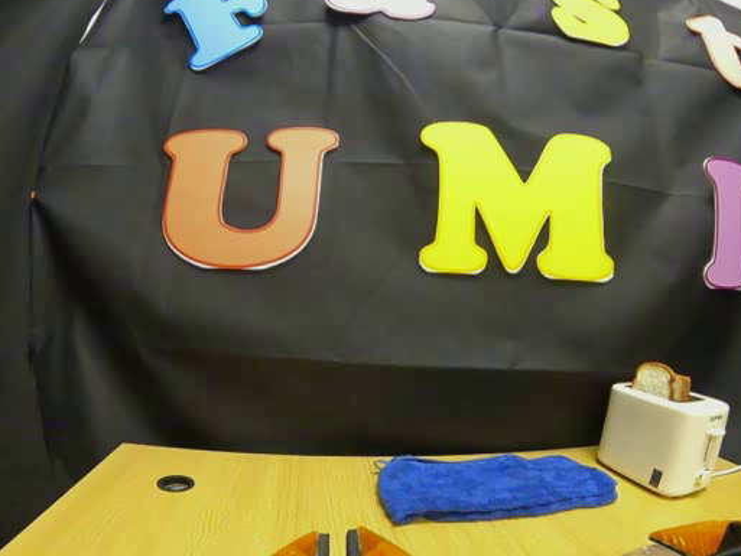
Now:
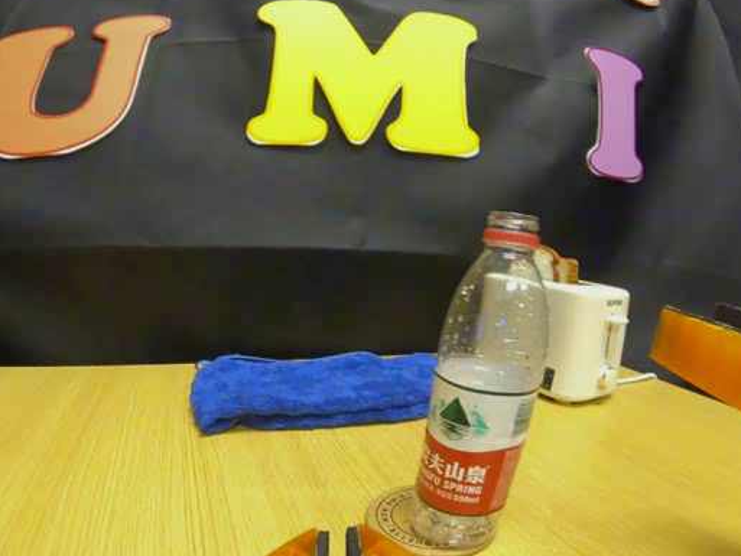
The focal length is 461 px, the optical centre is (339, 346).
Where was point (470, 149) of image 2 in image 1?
[606, 274]
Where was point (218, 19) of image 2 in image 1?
[382, 137]
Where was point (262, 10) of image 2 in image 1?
[424, 133]
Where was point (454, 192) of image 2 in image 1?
[592, 315]
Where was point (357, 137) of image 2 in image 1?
[512, 266]
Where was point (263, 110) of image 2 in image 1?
[433, 239]
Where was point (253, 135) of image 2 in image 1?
[425, 263]
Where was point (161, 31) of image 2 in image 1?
[331, 147]
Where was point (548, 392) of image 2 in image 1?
[655, 488]
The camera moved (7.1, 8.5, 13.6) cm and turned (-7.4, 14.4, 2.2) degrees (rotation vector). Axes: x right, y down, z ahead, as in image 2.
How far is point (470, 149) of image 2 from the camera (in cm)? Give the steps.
In image 1: (606, 274)
Lens distortion: too large to triangulate
Depth by eye ~ 61.3 cm
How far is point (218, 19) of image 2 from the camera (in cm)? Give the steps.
In image 1: (382, 137)
Lens distortion: too large to triangulate
Depth by eye ~ 51.8 cm
